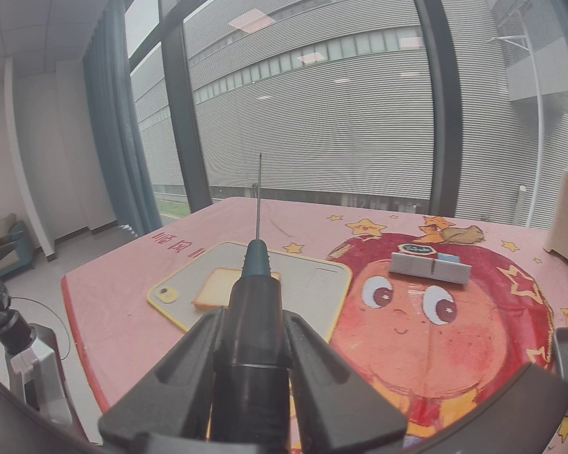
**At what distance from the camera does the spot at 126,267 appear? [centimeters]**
32.5 centimeters

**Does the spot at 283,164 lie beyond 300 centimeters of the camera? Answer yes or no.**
no

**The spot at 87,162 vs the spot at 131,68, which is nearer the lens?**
the spot at 131,68

